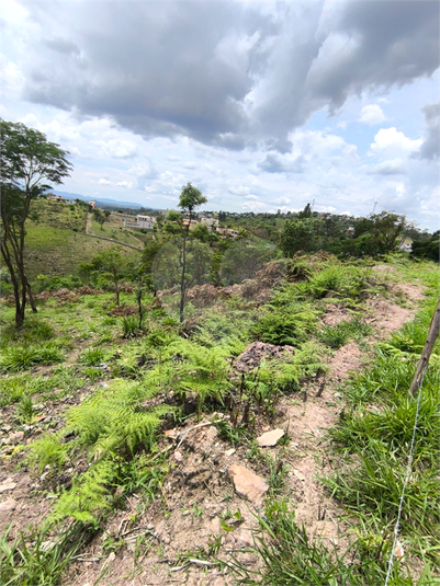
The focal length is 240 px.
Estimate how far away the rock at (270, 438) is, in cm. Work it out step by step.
Edge pixels: (256, 442), (285, 433)
Real size ≈ 25.6 cm
Size in the image = √((285 − 256)² + (442 − 433)²) = 30 px
Depth = focal length × real size / size in the image = 240 × 25.6 / 30 = 204.8 cm
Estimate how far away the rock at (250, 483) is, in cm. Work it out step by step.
Edge pixels: (228, 467), (265, 494)
Real size ≈ 32.2 cm
Size in the image = √((265 − 228)² + (494 − 467)²) = 46 px
Depth = focal length × real size / size in the image = 240 × 32.2 / 46 = 168.0 cm
